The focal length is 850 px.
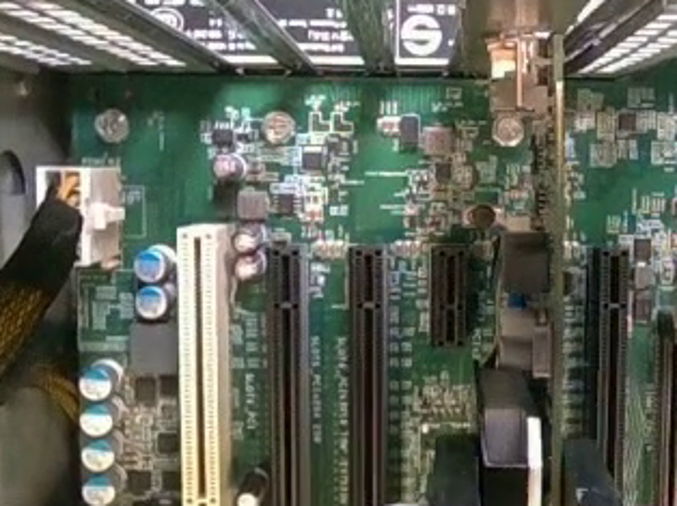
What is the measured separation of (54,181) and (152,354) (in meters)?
0.05

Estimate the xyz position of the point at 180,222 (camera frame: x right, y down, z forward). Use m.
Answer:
(-0.040, -0.008, 0.224)

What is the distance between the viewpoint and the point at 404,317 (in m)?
0.22

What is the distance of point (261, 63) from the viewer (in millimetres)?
210

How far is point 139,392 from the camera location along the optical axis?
22.7 centimetres

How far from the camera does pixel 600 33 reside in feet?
0.48

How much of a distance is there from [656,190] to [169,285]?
0.417 feet

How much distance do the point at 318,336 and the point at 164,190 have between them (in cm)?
5.4

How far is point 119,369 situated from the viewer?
22.6cm

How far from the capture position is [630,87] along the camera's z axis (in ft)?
0.69

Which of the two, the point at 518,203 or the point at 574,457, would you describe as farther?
the point at 518,203

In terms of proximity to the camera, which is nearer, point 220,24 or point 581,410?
point 220,24

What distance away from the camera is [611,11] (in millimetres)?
128

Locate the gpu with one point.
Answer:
(512, 364)

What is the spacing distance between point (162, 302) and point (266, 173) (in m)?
0.04

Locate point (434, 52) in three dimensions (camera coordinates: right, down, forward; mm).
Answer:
(23, -47, 197)

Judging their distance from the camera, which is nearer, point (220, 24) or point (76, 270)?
point (220, 24)

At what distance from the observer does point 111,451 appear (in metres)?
0.22
